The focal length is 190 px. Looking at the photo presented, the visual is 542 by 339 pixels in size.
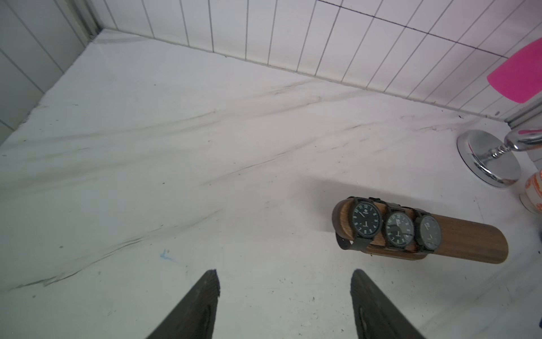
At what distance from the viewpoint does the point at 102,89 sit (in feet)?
0.94

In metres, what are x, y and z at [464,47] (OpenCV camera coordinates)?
(0.383, -0.240, 0.395)

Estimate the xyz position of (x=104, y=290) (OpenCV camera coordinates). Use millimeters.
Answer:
(-189, 120, 203)

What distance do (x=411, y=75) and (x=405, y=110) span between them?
0.268ft

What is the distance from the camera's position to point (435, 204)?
33.8 centimetres

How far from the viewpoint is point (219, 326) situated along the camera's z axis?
204 mm

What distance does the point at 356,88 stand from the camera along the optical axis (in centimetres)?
43.1

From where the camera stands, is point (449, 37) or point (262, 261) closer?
point (262, 261)

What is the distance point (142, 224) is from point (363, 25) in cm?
47.5

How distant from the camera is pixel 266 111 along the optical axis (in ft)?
1.10

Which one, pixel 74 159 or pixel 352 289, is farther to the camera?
pixel 74 159

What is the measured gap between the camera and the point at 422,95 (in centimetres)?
49.1

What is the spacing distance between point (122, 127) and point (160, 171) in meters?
0.09

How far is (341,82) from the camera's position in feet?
1.49

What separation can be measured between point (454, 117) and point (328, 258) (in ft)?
1.56

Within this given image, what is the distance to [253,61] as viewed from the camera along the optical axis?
1.322 feet

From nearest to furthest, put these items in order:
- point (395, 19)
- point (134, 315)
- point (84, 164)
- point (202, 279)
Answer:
point (202, 279) < point (134, 315) < point (84, 164) < point (395, 19)
